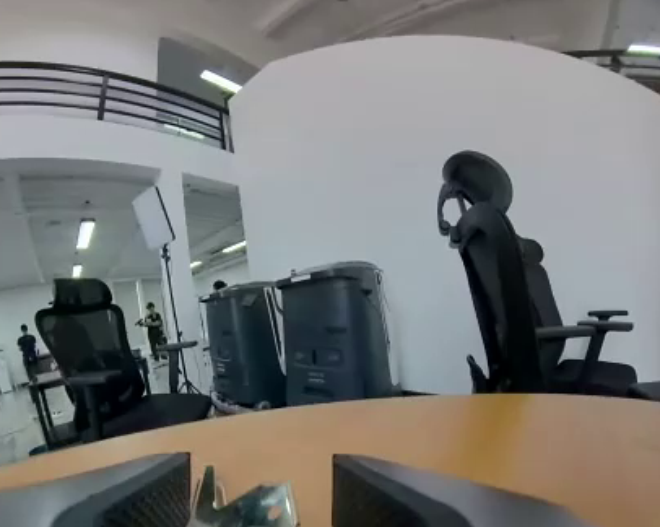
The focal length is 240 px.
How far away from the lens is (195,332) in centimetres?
208.6

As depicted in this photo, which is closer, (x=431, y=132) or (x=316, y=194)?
(x=431, y=132)

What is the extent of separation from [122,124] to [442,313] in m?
3.16

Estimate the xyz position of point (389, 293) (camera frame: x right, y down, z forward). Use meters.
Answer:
(0.450, 0.215, 1.914)

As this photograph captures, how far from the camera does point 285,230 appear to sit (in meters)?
2.46

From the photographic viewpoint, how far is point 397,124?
6.522 ft

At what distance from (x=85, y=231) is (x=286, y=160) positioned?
9.092 ft

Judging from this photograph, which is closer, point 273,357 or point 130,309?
point 273,357

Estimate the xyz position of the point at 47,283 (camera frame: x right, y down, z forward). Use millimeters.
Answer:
(-6352, -25, 3394)

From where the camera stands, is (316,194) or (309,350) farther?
(316,194)

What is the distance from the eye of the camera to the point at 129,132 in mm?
1828

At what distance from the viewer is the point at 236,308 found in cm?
171.2

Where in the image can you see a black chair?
[506,298]

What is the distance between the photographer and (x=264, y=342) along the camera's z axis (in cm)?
178.3

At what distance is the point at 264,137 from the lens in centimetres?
267.2

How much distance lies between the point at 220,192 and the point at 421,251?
2.38 m

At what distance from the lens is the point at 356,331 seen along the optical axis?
134.6 centimetres

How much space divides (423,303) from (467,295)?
30.2cm
